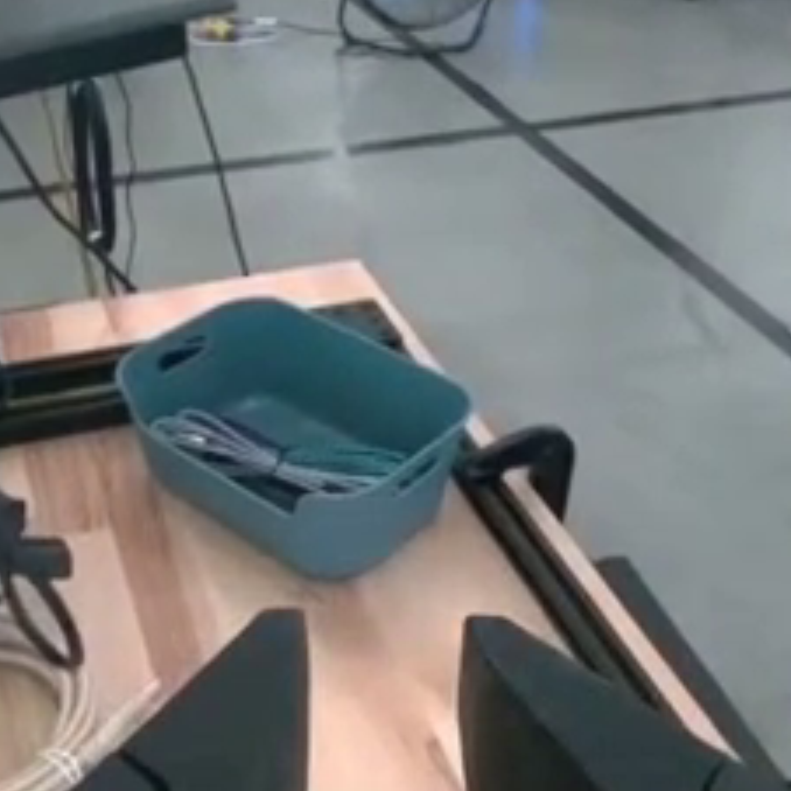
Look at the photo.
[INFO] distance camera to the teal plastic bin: 78.9 centimetres
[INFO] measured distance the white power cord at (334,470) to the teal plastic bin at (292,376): 8.7 centimetres
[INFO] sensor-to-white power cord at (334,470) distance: 73.9 centimetres
